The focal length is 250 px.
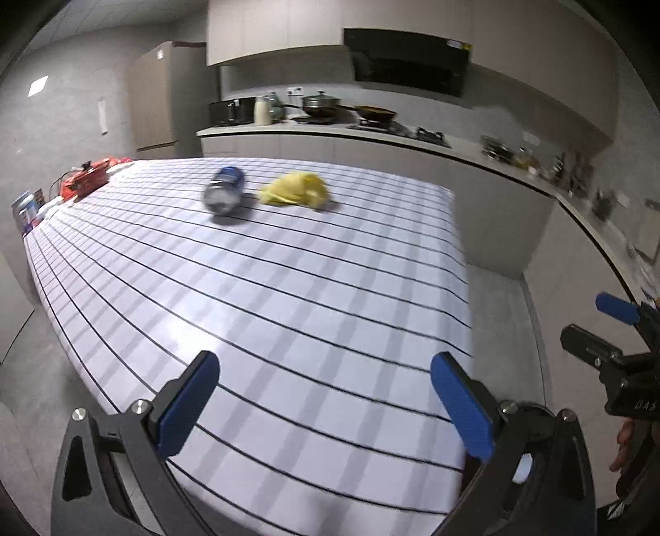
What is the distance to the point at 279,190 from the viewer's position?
41.8cm

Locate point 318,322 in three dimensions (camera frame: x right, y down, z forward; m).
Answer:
(-0.003, 0.038, 0.231)

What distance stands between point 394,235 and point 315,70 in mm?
2155

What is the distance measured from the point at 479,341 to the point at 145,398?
4.904 feet

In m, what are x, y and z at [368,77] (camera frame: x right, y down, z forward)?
(0.369, -1.610, 1.486)

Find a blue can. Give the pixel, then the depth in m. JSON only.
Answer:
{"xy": [225, 195], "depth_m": 0.353}

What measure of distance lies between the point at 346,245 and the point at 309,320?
13.3cm

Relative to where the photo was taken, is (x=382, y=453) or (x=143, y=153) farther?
(x=143, y=153)

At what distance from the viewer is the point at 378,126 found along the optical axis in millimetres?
1557

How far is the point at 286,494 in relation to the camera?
11.9 cm

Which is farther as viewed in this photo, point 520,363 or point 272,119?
point 272,119

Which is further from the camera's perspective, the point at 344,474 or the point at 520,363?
the point at 520,363

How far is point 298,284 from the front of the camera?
26.8cm

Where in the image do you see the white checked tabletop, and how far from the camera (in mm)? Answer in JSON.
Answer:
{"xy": [289, 309], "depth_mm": 241}

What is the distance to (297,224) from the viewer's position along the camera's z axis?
36.4 cm

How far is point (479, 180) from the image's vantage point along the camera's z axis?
4.256 ft

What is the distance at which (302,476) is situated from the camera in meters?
0.13

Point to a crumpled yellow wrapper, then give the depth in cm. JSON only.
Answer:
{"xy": [296, 194], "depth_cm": 40.8}

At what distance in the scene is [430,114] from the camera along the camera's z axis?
1.55 meters

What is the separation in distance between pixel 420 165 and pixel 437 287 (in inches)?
57.23
